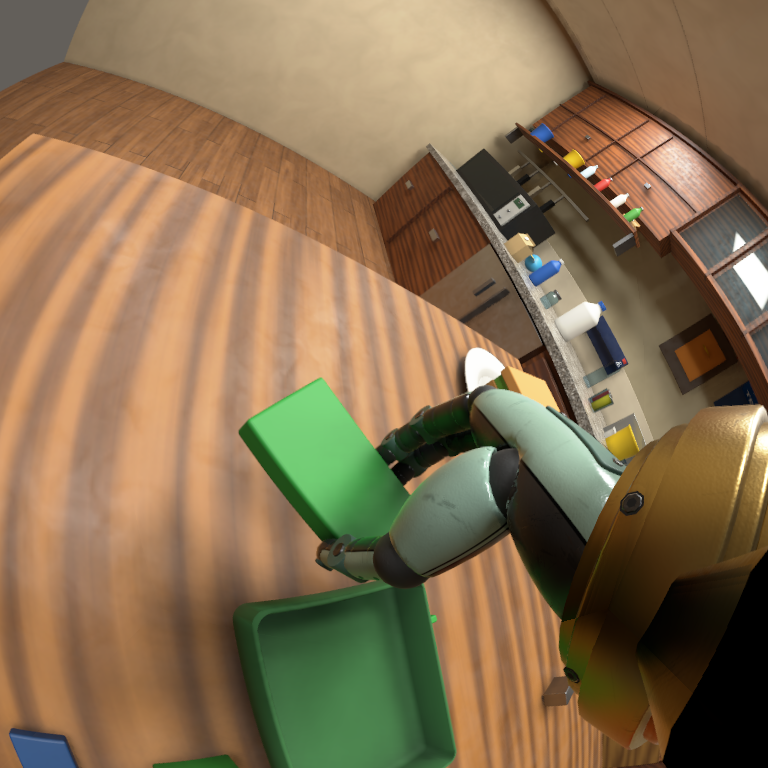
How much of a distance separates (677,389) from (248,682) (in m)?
2.98

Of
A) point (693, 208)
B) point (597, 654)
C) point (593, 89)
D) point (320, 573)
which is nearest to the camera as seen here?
point (597, 654)

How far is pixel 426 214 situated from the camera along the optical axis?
8.567 ft

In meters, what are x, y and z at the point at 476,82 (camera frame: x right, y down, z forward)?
(0.901, -2.938, 2.195)

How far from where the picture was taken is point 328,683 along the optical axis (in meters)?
0.14

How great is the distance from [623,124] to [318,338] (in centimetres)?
347.0

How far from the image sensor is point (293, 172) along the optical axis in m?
2.45

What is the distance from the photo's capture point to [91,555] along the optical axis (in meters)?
0.11

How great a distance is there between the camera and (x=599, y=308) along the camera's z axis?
1.78 m

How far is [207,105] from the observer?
6.475ft

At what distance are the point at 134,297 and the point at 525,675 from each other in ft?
1.95

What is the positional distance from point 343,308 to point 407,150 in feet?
11.34

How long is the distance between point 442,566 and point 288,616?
0.434ft

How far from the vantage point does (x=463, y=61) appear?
1988 millimetres

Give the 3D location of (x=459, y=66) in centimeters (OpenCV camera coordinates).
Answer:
(70.9, -298.2, 203.9)

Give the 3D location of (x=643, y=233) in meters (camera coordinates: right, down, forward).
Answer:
(1.996, -1.158, 1.815)

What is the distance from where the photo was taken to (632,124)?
168.1 cm

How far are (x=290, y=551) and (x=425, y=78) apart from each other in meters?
3.59

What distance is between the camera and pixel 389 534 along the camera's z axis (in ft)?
0.29

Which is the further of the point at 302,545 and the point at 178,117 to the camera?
the point at 178,117

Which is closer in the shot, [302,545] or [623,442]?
[302,545]

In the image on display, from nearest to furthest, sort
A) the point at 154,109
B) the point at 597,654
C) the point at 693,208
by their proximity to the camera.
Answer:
the point at 597,654 < the point at 693,208 < the point at 154,109

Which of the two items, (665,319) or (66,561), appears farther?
(665,319)
